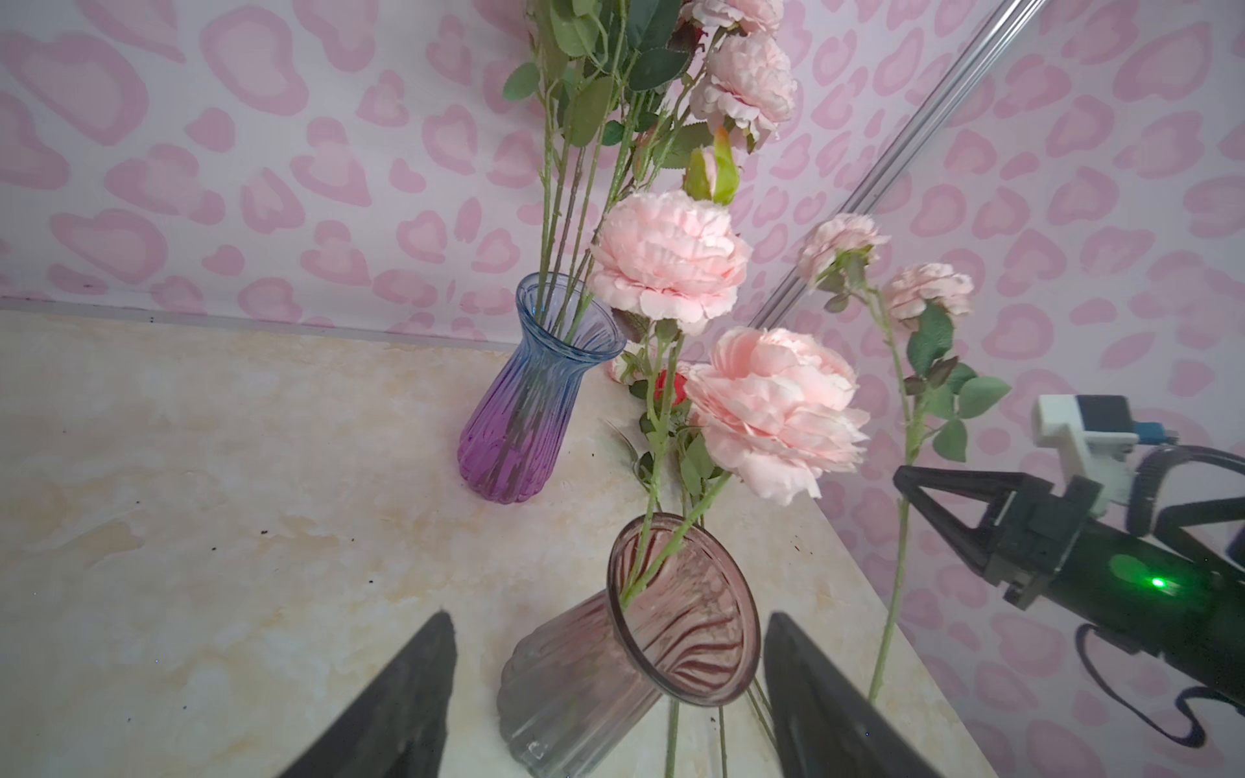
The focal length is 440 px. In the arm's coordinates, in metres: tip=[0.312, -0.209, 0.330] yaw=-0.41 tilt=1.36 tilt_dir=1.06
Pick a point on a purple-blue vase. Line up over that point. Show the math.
Purple-blue vase: pixel (516, 428)
Spot straight below the gripper: below the image
Error right in the image ≈ 0.012 m
Error up in the image ≈ 0.263 m
Image right, in the arm's axes = (cos(yaw), sin(yaw)) = (cos(-0.41), sin(-0.41)) = (0.917, -0.399)
Image up, in the arm's axes = (-sin(yaw), cos(yaw)) = (0.399, 0.917)
Move = error right * image right + error up * image up = 0.012 * (0.917, -0.399) + 0.263 * (0.399, 0.917) = (0.116, 0.236) m
Target = tip + move = (0.312, -0.209) + (0.116, 0.236) = (0.428, 0.027) m
Length of the move = sqrt(0.116^2 + 0.236^2) = 0.263 m
Lined up before the move (within 0.02 m)? 0.263 >= 0.02, so no
